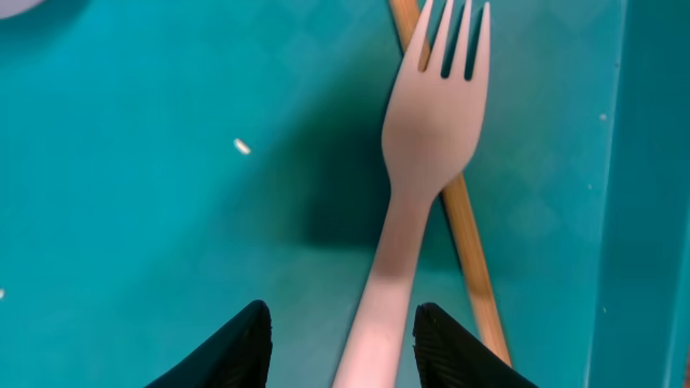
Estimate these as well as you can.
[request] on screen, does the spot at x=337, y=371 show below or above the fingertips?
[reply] Below
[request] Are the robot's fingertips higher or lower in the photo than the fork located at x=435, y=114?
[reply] Lower
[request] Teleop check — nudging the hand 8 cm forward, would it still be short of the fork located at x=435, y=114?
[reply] No
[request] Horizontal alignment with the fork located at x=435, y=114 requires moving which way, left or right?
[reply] Right
